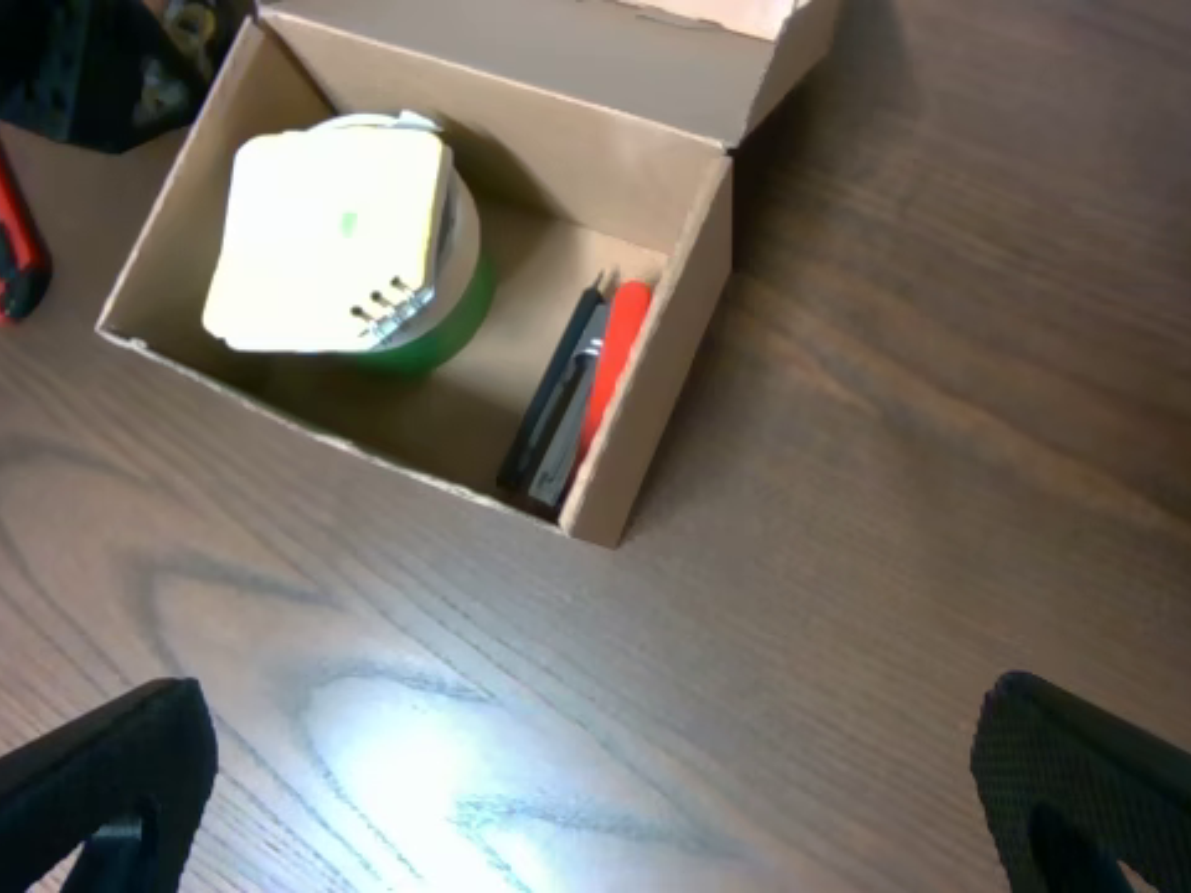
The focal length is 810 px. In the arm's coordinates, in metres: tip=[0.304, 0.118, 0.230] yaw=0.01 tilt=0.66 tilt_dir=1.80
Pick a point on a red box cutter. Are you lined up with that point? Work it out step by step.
Red box cutter: at (13, 259)
Where the gripper would land, going straight down: (691, 655)
Gap right in the image ≈ -0.337 m
Gap up in the image ≈ 0.191 m
Image right, in the arm's axes = (cos(yaw), sin(yaw)) = (cos(0.01), sin(0.01)) = (1.000, 0.010)
Image up, in the arm's axes = (-sin(yaw), cos(yaw)) = (-0.010, 1.000)
Move = gap right * image right + gap up * image up = -0.337 * (1.000, 0.010) + 0.191 * (-0.010, 1.000) = (-0.339, 0.188) m
Target = tip + move = (0.304, 0.118) + (-0.339, 0.188) = (-0.035, 0.306) m
Length of the move = sqrt((-0.339)^2 + 0.188^2) = 0.388 m
Lined up (within 0.02 m)? 0.388 >= 0.02, so no
